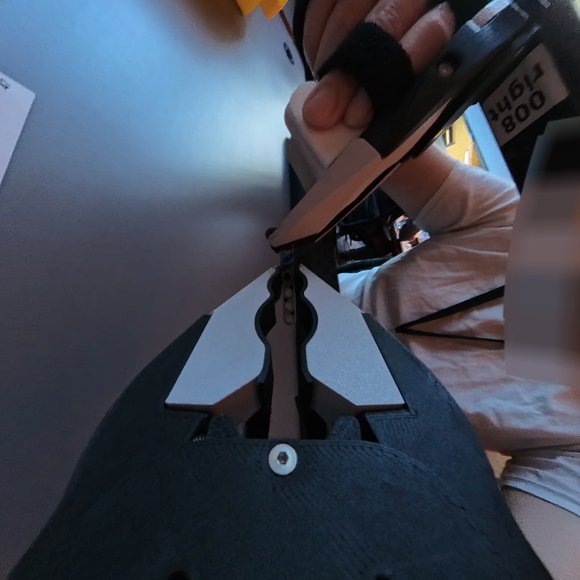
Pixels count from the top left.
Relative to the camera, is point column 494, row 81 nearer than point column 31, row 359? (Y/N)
N.
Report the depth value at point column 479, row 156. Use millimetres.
4452
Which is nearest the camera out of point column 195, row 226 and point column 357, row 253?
point column 195, row 226
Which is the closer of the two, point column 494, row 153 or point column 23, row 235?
point column 23, row 235
